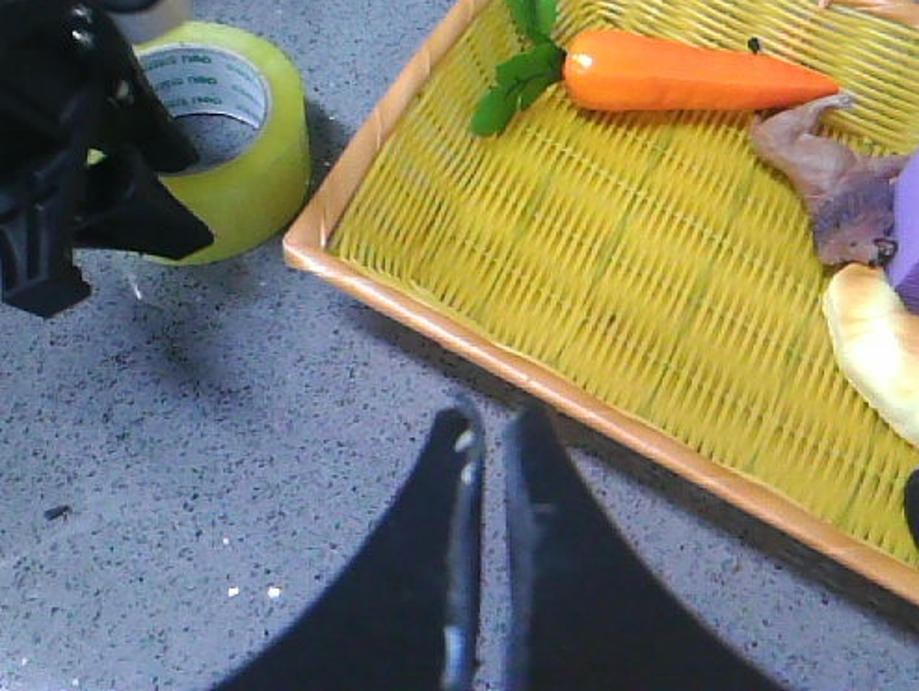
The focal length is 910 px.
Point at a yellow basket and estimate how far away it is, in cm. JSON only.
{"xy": [618, 263], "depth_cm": 43.4}
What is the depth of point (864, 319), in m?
0.394
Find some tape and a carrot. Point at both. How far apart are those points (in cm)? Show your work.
Tape: at (205, 67), depth ≈ 44.8 cm
Carrot: at (614, 67), depth ≈ 45.4 cm
Offset in the image plane ≈ 20.2 cm
Depth offset = 45.4 − 44.8 = 0.6 cm
Total distance = √(offset in the image plane² + depth offset²) = √(20.2² + 0.6²) = 20.2 cm
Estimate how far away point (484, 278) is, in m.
0.421
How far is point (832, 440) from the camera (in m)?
0.391
